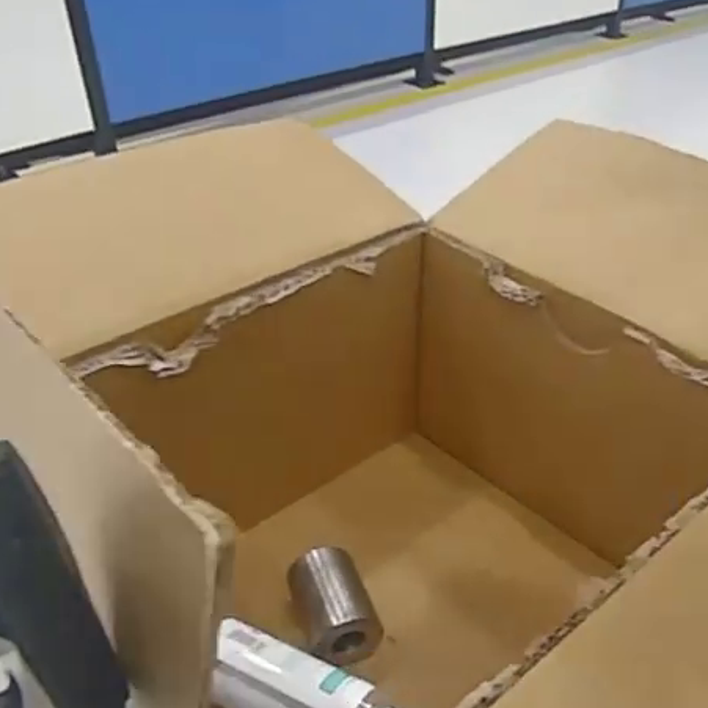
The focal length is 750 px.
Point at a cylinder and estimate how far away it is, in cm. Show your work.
Position in the image: (339, 605)
Endpoints: (306, 550), (357, 661)
Apparent size = sqrt((357 - 306)^2 + (661 - 550)^2) = 122 px
True size ≈ 6.4 cm
Distance = focal length * true size / apparent size = 750 * 6.4 / 122 = 39.3 cm
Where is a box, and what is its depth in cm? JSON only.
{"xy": [671, 266], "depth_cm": 38.5}
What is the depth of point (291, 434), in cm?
44.4
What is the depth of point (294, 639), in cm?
40.2
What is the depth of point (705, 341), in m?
0.35
